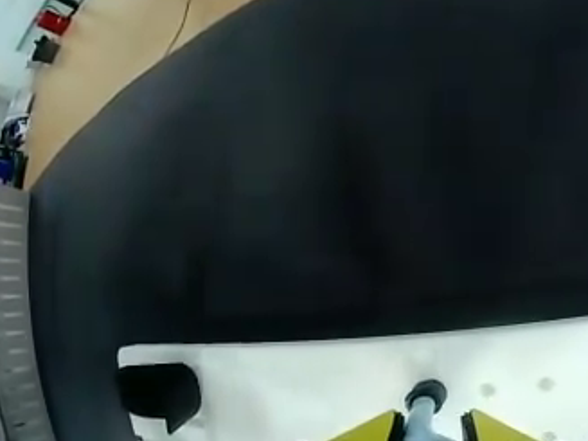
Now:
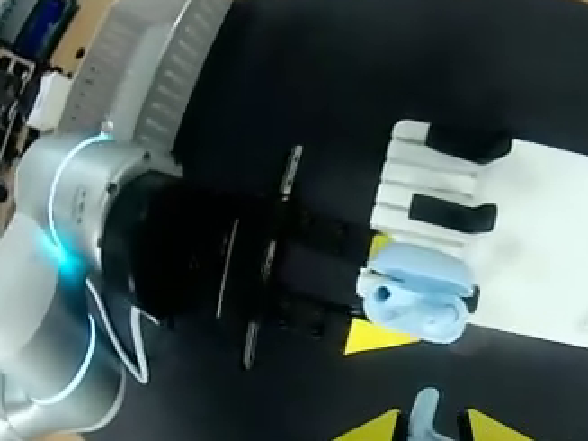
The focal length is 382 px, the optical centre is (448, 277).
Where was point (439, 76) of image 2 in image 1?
[140, 254]
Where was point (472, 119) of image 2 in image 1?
[179, 320]
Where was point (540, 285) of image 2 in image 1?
out of view
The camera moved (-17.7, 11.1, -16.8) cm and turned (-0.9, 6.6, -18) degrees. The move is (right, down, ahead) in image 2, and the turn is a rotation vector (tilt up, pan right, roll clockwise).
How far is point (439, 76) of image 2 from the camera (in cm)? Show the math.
In image 1: (140, 254)
Lens distortion: too large to triangulate
Depth ≈ 31.6 cm
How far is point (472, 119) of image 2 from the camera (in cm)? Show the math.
In image 1: (179, 320)
Lens distortion: too large to triangulate
Depth ≈ 31.2 cm
